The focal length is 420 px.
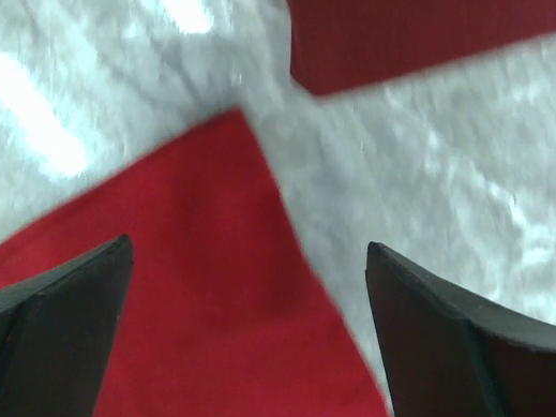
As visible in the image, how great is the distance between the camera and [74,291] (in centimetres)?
10.4

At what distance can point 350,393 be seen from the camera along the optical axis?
25.1 centimetres

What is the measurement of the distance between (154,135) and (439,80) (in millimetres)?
135

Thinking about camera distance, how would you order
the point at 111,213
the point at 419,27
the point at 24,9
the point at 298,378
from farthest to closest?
the point at 298,378
the point at 111,213
the point at 24,9
the point at 419,27

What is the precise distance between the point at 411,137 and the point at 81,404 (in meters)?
0.175

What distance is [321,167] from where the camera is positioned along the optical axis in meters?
0.203

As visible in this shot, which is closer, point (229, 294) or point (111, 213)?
point (111, 213)

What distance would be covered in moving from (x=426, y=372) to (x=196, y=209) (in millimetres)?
131

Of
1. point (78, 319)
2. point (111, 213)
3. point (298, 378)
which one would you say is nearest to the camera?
point (78, 319)

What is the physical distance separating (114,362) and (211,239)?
8.5cm

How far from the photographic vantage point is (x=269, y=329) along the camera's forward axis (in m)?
0.227

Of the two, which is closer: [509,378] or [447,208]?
[509,378]

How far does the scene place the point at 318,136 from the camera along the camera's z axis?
7.76 inches

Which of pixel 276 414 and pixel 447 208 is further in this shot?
pixel 276 414

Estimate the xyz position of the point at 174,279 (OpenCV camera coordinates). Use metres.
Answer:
(-0.052, 0.035, 0.207)

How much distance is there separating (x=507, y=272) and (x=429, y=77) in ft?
0.409

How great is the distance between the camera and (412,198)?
0.217 meters

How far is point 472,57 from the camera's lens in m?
0.136

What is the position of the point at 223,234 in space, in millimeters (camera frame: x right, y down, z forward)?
(-27, 12, 204)

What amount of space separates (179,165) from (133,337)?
94mm

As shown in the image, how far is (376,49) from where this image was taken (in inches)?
5.18

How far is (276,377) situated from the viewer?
23.8cm

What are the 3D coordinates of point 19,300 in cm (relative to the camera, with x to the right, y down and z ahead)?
(-5.5, 2.0, 8.7)
